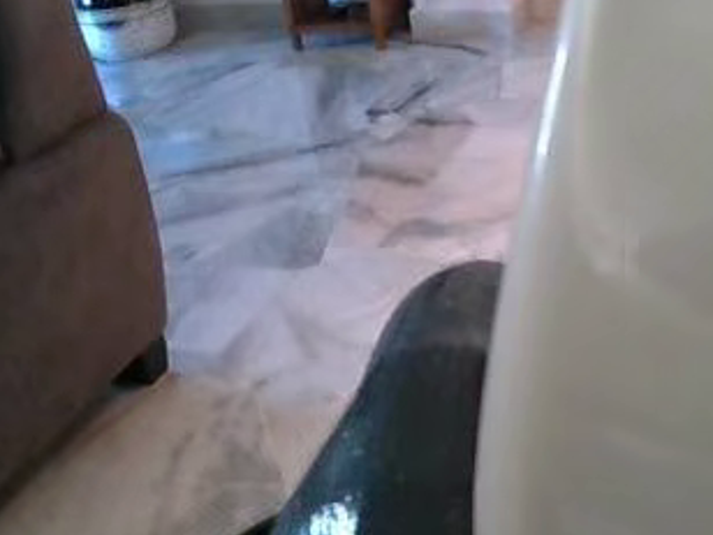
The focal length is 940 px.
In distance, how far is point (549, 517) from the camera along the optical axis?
6.3cm

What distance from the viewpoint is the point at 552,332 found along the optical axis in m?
0.063

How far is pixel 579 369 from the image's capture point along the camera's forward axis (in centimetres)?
6.1

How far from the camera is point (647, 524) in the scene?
59 mm

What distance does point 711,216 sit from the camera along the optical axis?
0.180ft

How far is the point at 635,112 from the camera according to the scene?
5.8 centimetres

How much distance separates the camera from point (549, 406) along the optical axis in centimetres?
6.3

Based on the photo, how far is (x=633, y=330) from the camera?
5.8 cm

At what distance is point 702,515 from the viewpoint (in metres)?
0.057
